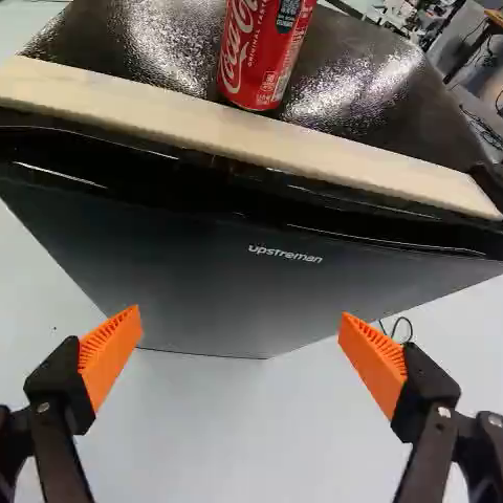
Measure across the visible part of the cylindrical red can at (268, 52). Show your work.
Actual size ~ 5.7 cm
Opposite edges: (221, 46), (296, 57)
Size in pixels = sqrt((296 - 221)**2 + (57 - 46)**2) = 76 px
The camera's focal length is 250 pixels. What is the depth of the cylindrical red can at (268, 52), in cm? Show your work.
Depth = focal length * actual size / size in pixels = 250 * 5.7 / 76 = 18.8 cm
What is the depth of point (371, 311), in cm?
36.9
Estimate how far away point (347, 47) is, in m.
0.330
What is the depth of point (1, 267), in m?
0.812
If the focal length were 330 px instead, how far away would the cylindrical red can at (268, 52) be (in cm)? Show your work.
Depth = focal length * actual size / size in pixels = 330 * 5.7 / 76 = 24.8 cm
